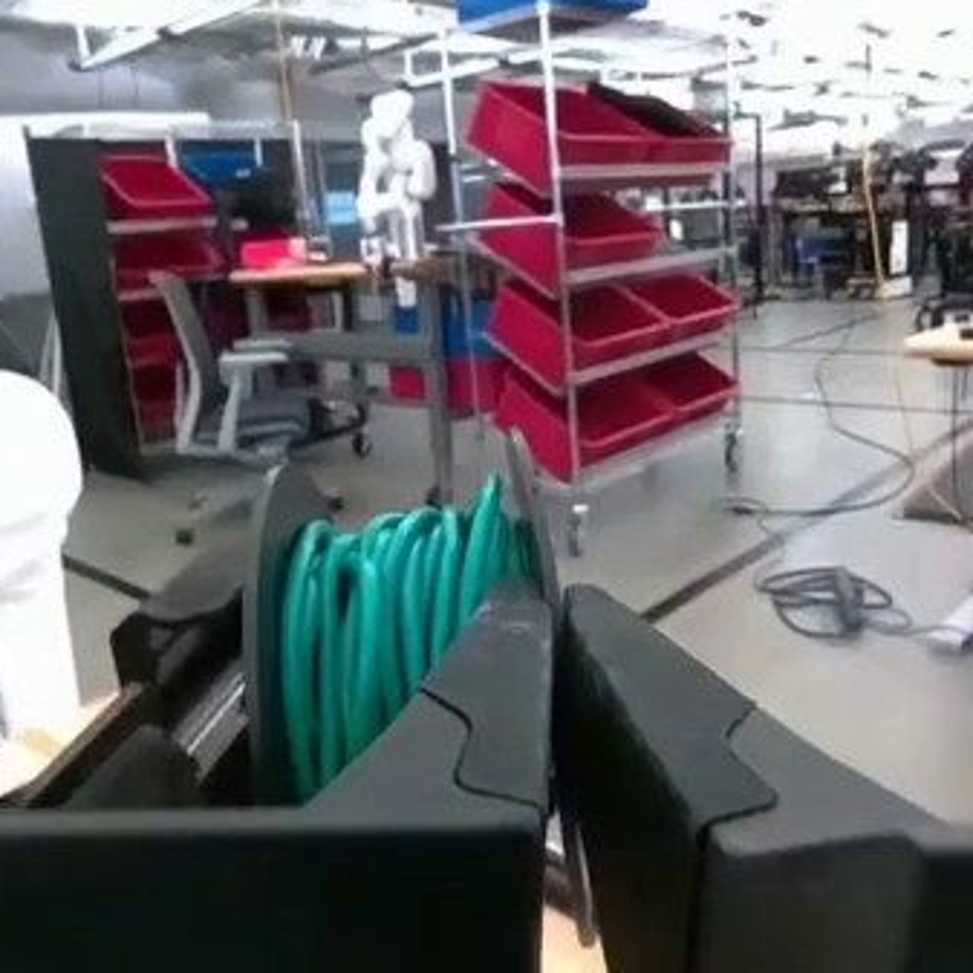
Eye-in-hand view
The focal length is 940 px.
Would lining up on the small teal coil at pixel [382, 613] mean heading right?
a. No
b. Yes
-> a.
